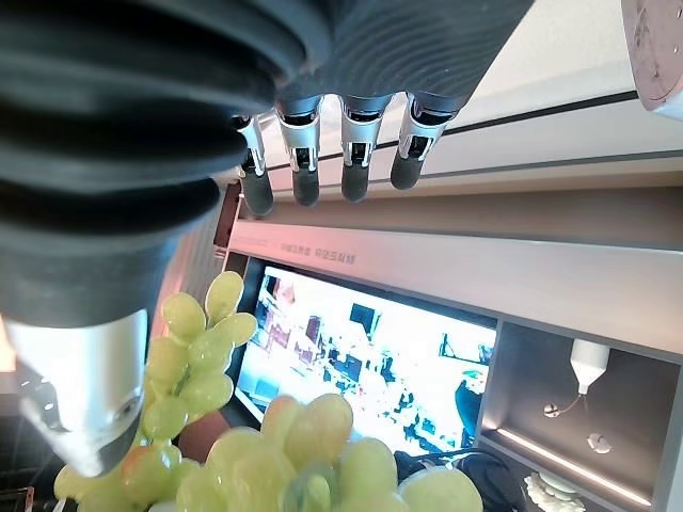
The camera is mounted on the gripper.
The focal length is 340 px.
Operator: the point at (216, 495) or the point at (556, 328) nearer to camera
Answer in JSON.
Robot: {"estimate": "point at (216, 495)"}
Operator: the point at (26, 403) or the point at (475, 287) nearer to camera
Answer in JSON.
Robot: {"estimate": "point at (26, 403)"}
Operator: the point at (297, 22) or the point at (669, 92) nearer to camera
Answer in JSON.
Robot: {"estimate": "point at (297, 22)"}
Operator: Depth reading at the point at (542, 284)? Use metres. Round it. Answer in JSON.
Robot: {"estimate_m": 1.12}
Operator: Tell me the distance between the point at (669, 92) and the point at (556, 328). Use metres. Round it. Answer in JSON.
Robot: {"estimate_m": 1.02}
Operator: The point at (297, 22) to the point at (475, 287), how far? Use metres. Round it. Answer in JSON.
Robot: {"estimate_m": 1.38}
